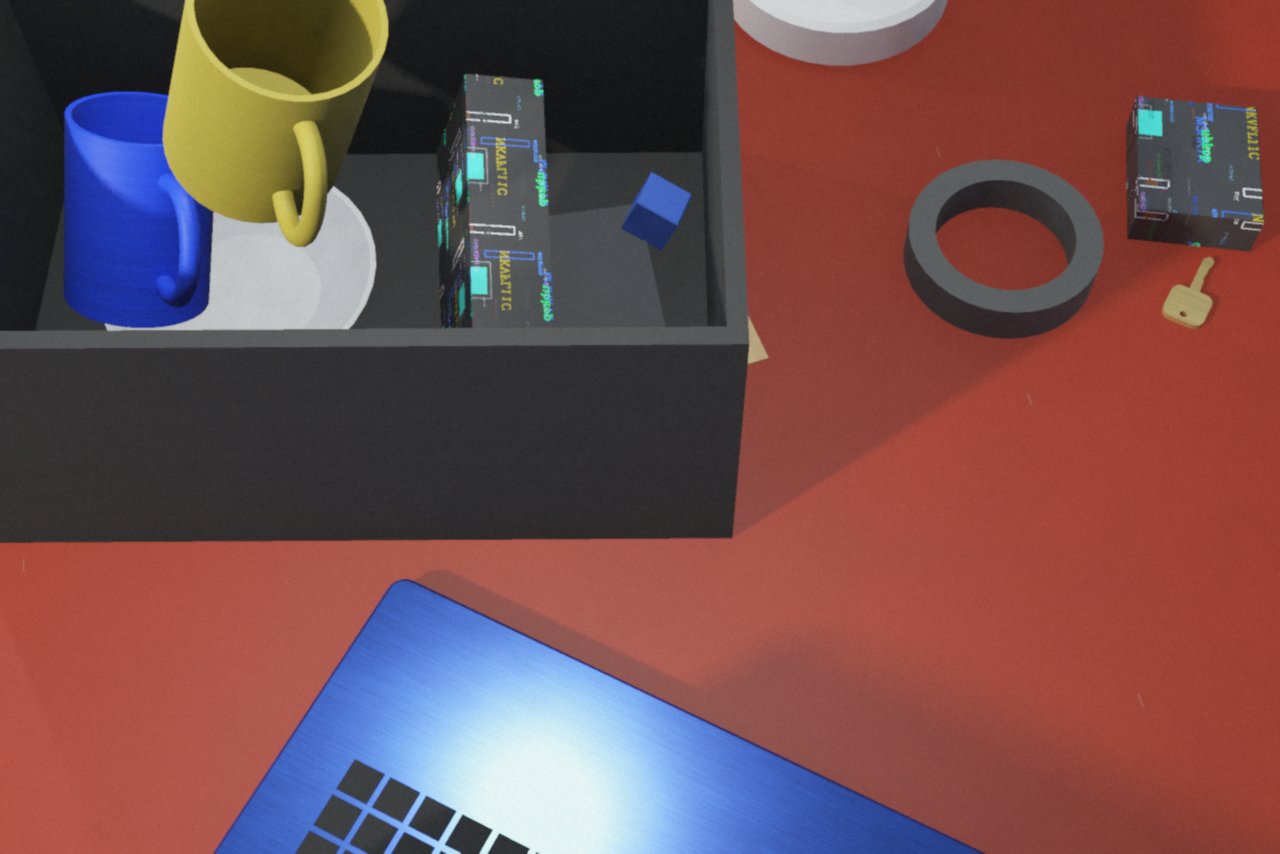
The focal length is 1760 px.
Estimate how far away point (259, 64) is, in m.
0.86
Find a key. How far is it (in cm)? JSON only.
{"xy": [1189, 300], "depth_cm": 95.3}
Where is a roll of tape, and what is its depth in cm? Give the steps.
Location: (1019, 196)
Edge pixels: (907, 230), (1098, 268)
Apparent size = √((1098 − 907)² + (268 − 230)²) = 195 px
Physical size ≈ 10.4 cm
Distance = focal length × physical size ÷ apparent size = 1760 × 10.4 ÷ 195 = 93.9 cm
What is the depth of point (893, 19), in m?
1.02
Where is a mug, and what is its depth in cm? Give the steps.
Location: (264, 131)
Edge pixels: (169, 93), (356, 126)
Apparent size = √((356 − 169)² + (126 − 93)²) = 190 px
Physical size ≈ 8.5 cm
Distance = focal length × physical size ÷ apparent size = 1760 × 8.5 ÷ 190 = 78.7 cm
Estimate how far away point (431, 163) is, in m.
1.01
